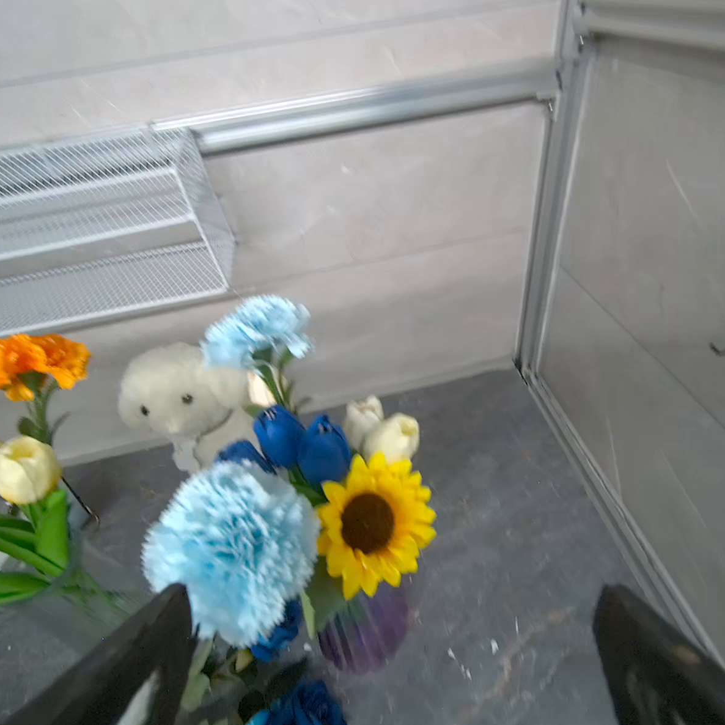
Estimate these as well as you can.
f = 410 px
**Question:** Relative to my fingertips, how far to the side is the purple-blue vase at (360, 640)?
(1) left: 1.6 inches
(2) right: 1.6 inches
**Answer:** 1

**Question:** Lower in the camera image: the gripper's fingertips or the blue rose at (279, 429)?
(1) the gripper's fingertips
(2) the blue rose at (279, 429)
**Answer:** 1

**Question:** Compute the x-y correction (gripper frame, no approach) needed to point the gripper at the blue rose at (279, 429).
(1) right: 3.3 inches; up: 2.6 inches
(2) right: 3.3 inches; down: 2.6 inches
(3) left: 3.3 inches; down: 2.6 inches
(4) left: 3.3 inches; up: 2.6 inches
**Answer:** 3

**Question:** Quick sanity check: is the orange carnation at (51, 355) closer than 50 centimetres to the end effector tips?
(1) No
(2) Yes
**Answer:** 2

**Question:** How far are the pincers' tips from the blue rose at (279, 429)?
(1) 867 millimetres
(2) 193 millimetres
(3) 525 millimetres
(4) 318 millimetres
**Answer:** 2

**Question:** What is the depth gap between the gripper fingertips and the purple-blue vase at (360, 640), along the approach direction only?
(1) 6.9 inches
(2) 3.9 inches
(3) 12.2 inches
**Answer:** 1

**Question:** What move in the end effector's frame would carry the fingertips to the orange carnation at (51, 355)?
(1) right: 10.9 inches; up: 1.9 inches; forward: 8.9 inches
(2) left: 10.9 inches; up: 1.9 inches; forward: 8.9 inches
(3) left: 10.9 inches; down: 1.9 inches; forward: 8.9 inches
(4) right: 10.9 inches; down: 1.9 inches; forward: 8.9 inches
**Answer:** 3

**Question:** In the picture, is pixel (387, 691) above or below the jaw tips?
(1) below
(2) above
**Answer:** 1

